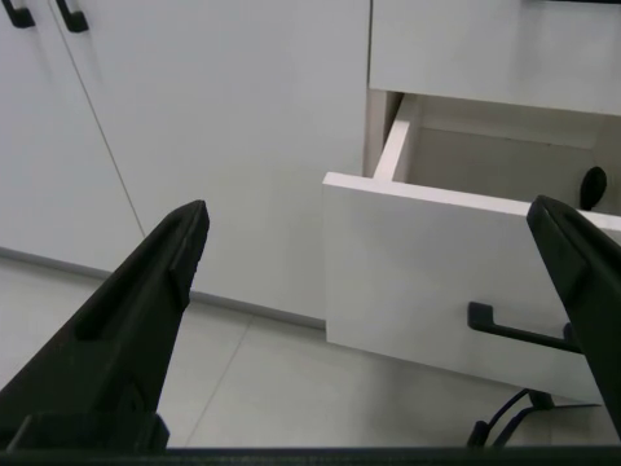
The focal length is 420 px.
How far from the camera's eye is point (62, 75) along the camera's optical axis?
0.57 meters

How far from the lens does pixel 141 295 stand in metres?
0.09

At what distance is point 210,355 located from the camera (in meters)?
0.79

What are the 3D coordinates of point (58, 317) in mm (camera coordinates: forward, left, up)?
(884, 506, -172)

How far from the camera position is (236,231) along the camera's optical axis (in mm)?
643

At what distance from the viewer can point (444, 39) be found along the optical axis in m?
0.40

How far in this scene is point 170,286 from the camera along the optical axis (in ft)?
0.33

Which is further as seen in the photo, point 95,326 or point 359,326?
point 359,326

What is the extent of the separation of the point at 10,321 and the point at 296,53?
819mm

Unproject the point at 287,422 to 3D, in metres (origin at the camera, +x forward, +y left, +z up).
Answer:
(0.691, 0.036, -0.311)

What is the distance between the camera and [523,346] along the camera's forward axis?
0.36 meters

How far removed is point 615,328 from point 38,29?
661 mm

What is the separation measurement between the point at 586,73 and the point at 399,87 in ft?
0.58

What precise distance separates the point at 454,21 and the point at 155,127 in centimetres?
39.0

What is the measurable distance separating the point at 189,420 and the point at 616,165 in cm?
75.2

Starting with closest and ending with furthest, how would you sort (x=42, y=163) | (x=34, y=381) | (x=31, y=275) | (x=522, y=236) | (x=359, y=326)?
(x=34, y=381)
(x=522, y=236)
(x=359, y=326)
(x=42, y=163)
(x=31, y=275)

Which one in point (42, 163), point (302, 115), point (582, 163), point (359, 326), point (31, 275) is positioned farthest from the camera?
point (31, 275)

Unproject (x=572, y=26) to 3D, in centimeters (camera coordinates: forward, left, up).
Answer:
(35.7, -23.2, 18.3)

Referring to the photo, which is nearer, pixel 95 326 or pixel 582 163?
pixel 95 326

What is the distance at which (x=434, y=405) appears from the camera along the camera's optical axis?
26.83 inches

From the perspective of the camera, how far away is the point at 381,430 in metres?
0.67

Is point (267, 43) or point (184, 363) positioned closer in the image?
point (267, 43)

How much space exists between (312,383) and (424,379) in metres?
0.20
